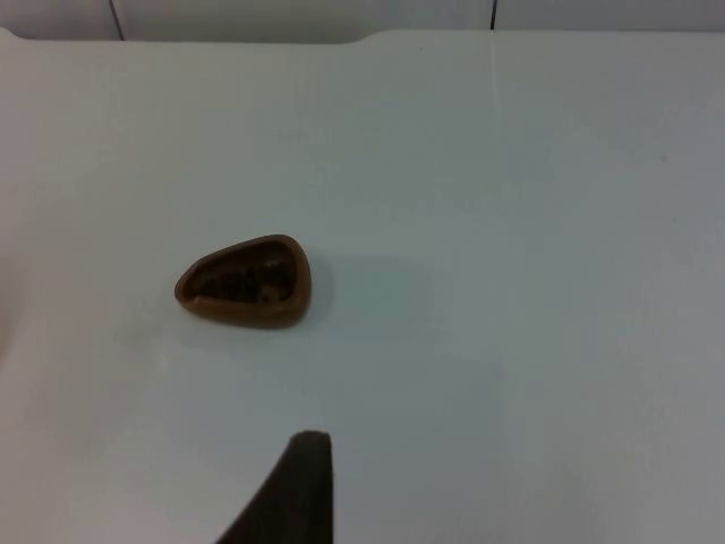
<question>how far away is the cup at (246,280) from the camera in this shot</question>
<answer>approximately 50.5cm</answer>
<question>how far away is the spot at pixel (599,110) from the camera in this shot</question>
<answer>approximately 63.9cm</answer>
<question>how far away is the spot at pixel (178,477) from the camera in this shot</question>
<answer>approximately 41.3cm</answer>
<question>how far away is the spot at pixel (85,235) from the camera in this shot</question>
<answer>approximately 54.6cm</answer>
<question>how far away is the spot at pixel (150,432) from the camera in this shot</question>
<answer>approximately 43.3cm</answer>
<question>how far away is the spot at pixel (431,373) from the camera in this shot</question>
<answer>approximately 45.7cm</answer>
